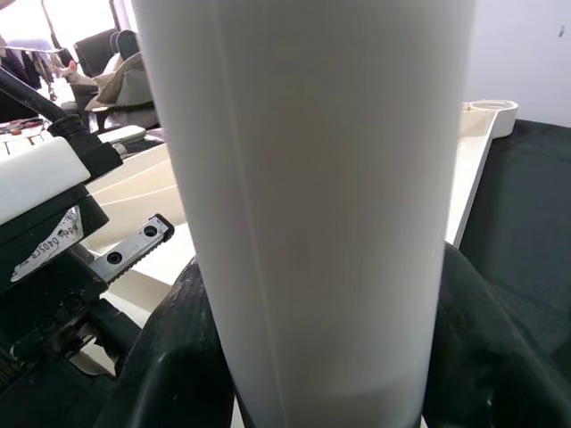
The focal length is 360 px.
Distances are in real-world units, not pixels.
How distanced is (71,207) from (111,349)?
6.2 centimetres

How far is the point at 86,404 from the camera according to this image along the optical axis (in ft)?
0.396

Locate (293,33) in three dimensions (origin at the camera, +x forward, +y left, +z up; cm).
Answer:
(4.8, -0.1, 2.4)

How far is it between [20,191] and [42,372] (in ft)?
0.214

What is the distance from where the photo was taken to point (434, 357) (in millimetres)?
61

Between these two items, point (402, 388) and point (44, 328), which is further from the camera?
point (44, 328)

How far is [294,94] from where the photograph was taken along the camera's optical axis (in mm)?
52

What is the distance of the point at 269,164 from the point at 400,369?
0.038 m

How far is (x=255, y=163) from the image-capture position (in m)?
0.057

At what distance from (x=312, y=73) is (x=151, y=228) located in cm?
12.8

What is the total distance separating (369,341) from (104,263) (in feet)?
0.398

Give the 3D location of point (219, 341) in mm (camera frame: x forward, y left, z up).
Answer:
(61, 11, -22)

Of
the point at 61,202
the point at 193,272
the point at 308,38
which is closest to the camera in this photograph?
the point at 308,38

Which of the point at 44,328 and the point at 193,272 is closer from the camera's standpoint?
the point at 193,272

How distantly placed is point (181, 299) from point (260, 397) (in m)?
0.022

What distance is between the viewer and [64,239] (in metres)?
0.107

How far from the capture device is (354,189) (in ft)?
0.188

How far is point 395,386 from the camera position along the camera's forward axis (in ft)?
0.187

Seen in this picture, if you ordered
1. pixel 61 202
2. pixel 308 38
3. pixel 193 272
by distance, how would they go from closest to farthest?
pixel 308 38 < pixel 193 272 < pixel 61 202

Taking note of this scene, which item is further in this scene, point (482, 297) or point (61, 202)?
point (61, 202)

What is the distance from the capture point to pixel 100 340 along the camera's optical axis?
138 millimetres

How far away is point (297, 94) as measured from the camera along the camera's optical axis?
5.2 cm

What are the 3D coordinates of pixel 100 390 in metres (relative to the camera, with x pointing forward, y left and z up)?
(0.124, 0.064, -0.063)
